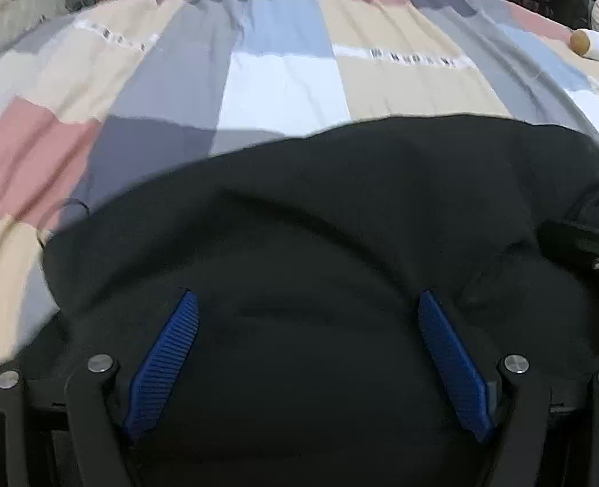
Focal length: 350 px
Could you estimate how far the spot at pixel column 557, row 73 is from the camera in m?
Answer: 0.452 m.
The patchwork quilt at column 283, row 92 — depth in m?
Answer: 0.420 m.
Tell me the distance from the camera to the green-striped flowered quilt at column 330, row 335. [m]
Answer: Green-striped flowered quilt not visible.
What distance separates the spot at pixel column 29, row 166 from the camera in m?
Answer: 0.328 m.
